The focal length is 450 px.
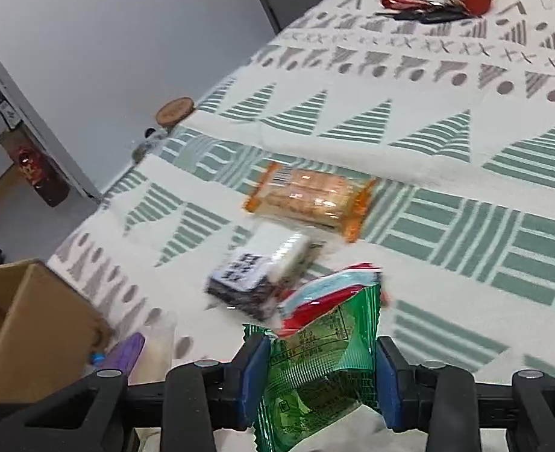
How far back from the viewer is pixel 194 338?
29.9 centimetres

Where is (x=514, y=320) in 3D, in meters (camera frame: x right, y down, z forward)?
(0.117, 0.047, 0.199)

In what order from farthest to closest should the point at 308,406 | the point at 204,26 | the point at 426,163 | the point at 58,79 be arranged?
1. the point at 204,26
2. the point at 58,79
3. the point at 426,163
4. the point at 308,406

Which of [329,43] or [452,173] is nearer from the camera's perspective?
[452,173]

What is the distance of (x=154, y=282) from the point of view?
35.9cm

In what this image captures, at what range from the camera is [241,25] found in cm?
154.2

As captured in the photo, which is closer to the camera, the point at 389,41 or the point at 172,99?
the point at 389,41

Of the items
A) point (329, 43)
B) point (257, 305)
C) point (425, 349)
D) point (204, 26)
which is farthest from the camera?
point (204, 26)

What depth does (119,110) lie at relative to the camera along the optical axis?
1.35 meters

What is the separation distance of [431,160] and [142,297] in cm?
24.7

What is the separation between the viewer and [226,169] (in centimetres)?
42.3

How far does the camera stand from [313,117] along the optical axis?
0.42m

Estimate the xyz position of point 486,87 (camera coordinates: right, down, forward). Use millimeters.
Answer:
(172, -117, 336)

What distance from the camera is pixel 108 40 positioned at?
49.09 inches

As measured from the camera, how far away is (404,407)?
8.6cm

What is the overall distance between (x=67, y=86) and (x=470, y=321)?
4.363 feet

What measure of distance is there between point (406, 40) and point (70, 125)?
1.13 m

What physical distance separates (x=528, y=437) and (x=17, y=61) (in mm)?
1394

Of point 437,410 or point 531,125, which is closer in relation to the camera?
point 437,410

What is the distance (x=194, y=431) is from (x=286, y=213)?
0.882 ft

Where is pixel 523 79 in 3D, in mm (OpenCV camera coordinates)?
(203, -125, 321)

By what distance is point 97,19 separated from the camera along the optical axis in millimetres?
1201

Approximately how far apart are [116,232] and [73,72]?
101.5 cm
